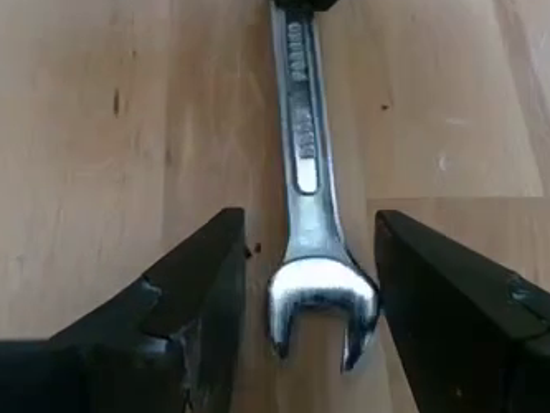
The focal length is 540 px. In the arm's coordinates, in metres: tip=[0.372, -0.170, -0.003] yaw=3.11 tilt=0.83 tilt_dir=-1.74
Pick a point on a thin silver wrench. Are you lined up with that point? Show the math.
Thin silver wrench: pixel (303, 121)
Going straight down, the gripper lands at: (314, 236)
Offset right in the image ≈ -0.002 m
Offset up in the image ≈ 0.027 m
Image right, in the arm's axes = (cos(yaw), sin(yaw)) = (cos(3.11), sin(3.11)) = (-1.000, 0.032)
Image up, in the arm's axes = (-sin(yaw), cos(yaw)) = (-0.032, -1.000)
Move = offset right × image right + offset up × image up = -0.002 × (-1.000, 0.032) + 0.027 × (-0.032, -1.000) = (0.001, -0.027) m
Target = tip + move = (0.372, -0.170) + (0.001, -0.027) = (0.373, -0.197) m
Length of the move = √(0.001² + (-0.027)²) = 0.027 m
Lined up (within 0.02 m)? 0.027 ≥ 0.02, so no
